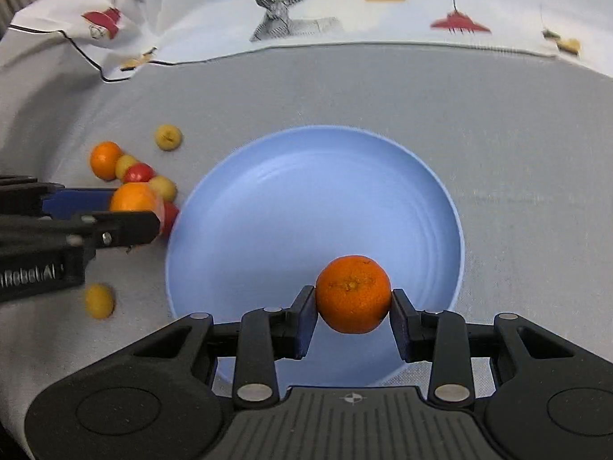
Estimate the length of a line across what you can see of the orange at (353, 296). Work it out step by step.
Real span ≈ 3.3 cm
Edges: (353, 255), (353, 333)
Span in the image = 333 - 255 = 78 px
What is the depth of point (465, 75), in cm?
31.8
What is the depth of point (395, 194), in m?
0.24
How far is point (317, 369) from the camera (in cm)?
18.7
